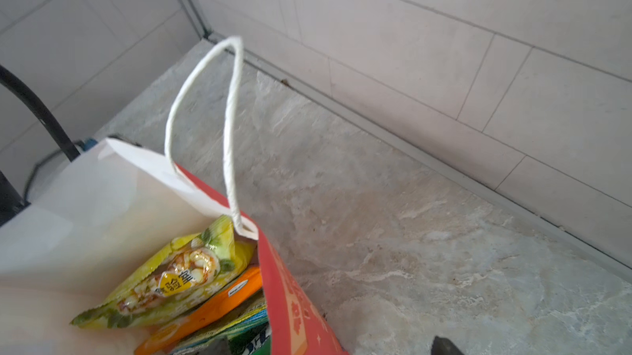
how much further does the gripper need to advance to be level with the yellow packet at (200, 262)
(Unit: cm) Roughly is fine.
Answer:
14 cm.
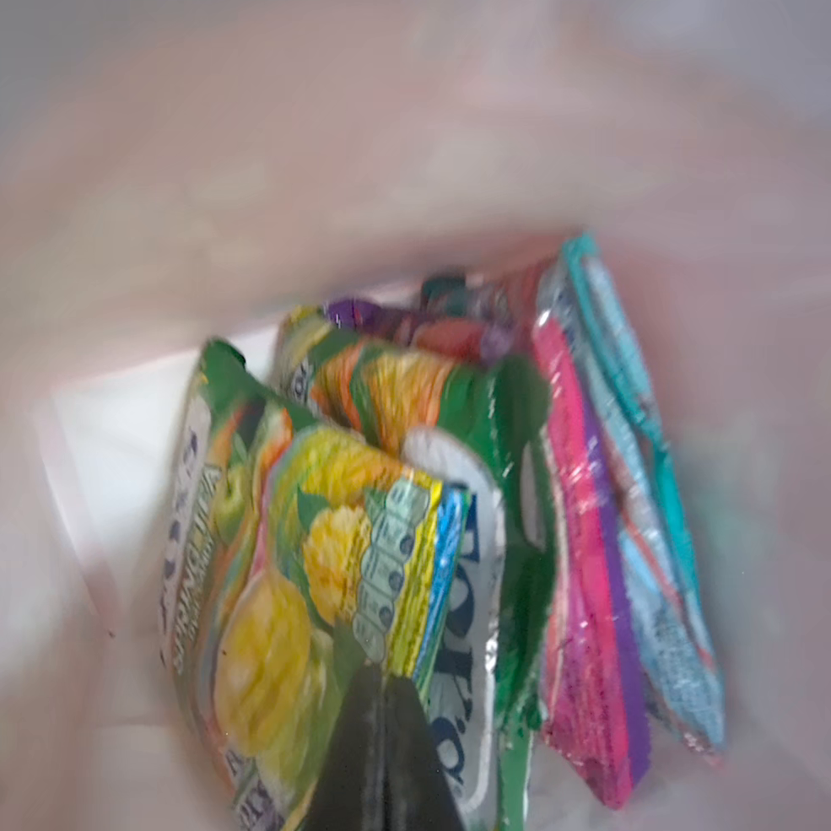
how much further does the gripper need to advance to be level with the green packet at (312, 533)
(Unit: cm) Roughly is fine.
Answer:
7 cm.
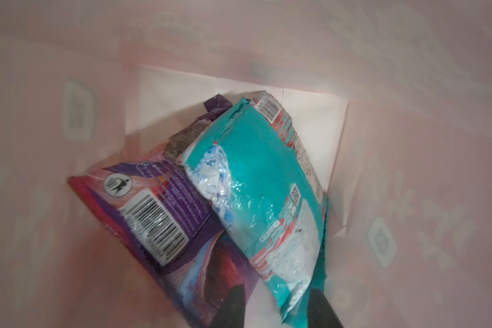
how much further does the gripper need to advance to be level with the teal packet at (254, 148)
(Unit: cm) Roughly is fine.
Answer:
8 cm.
